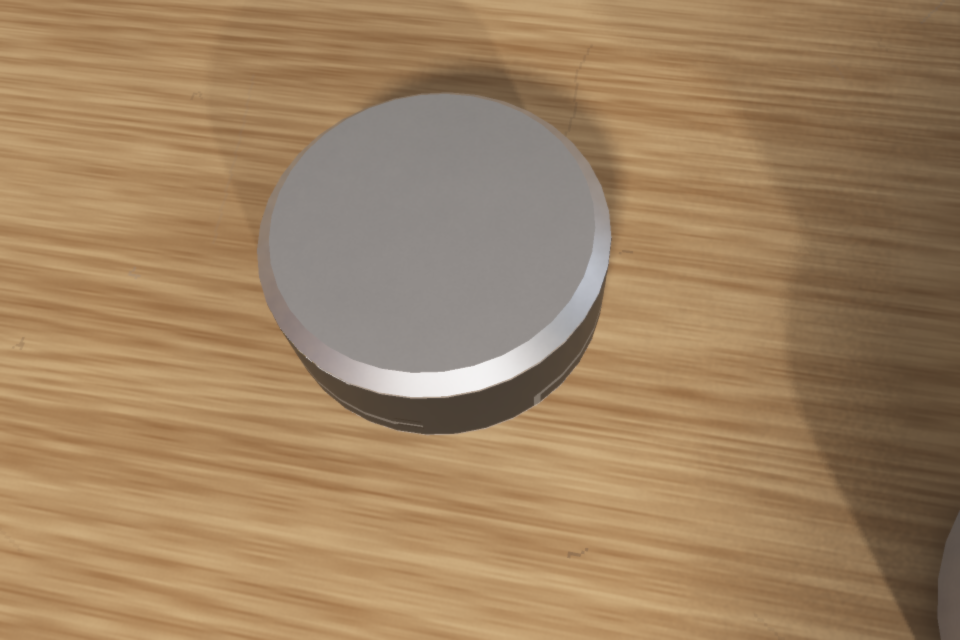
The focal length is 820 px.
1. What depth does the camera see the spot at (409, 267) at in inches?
approx. 7.4 in
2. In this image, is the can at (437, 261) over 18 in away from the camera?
no
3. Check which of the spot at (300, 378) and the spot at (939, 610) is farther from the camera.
the spot at (300, 378)
